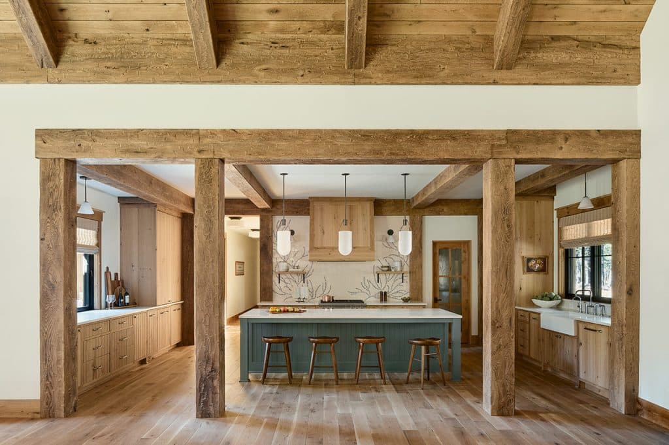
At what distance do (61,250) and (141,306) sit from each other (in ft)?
10.5

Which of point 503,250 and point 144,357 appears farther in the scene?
point 144,357

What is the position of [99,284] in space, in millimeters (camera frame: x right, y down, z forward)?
(-3371, 886, 6895)

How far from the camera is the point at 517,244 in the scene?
771cm

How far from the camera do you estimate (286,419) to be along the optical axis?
4352 millimetres

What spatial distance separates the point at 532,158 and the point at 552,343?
2.95 m

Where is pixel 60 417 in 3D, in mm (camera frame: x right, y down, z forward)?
(-2481, 1765, 4348)

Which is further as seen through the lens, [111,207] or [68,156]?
[111,207]

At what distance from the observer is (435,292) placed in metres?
9.21

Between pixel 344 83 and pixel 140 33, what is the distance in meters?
1.93

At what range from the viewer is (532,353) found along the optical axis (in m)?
6.74

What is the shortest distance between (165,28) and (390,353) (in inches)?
178

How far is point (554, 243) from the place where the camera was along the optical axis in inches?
295

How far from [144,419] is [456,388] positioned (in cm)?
335

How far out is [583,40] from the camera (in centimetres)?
452

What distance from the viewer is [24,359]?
4398mm

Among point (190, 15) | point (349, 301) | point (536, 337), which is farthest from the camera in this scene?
point (349, 301)

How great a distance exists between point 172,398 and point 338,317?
2050 millimetres

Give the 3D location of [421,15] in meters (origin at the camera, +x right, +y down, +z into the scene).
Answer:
(0.79, -1.88, 4.37)

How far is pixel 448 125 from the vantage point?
14.9 feet

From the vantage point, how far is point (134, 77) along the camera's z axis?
14.6 feet

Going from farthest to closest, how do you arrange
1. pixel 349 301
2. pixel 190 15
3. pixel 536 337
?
pixel 349 301 → pixel 536 337 → pixel 190 15

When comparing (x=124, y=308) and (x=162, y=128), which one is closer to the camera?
(x=162, y=128)
